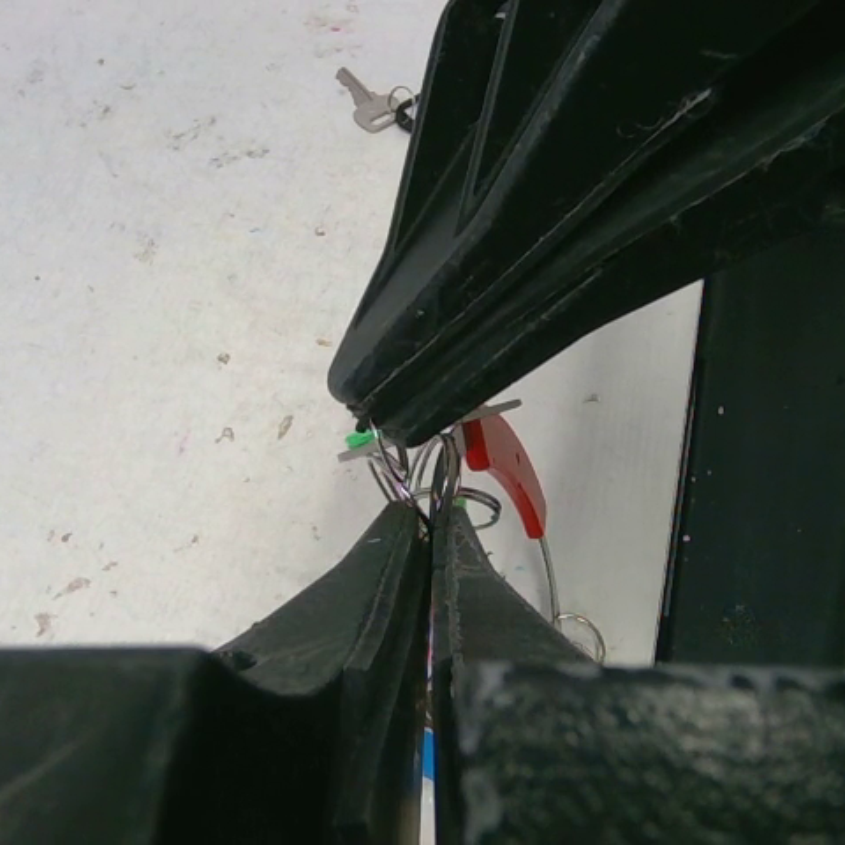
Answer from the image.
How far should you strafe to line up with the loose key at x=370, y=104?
left by 4.3 centimeters
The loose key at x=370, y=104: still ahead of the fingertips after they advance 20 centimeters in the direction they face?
yes
